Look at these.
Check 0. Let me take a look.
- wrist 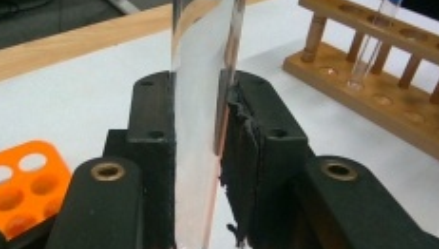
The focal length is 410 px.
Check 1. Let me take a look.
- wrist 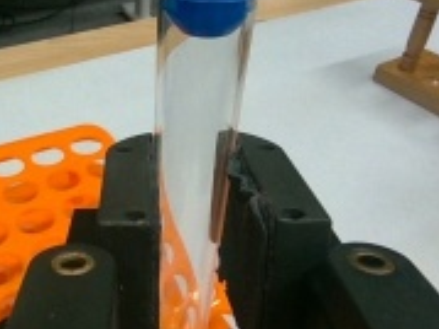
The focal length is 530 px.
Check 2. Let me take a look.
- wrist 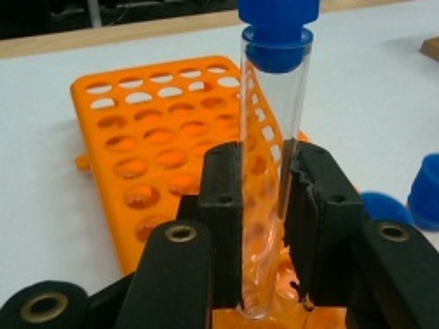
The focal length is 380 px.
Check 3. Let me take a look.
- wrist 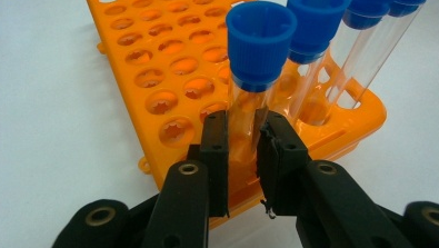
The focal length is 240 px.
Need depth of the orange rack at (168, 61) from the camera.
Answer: 154 mm.
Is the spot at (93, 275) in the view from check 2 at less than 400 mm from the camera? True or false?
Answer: True.
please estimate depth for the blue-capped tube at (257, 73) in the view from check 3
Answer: 51 mm.
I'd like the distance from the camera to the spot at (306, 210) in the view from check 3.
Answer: 72 mm.
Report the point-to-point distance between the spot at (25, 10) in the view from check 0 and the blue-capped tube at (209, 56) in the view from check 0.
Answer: 2020 mm.
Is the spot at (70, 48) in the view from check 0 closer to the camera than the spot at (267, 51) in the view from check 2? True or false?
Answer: False.
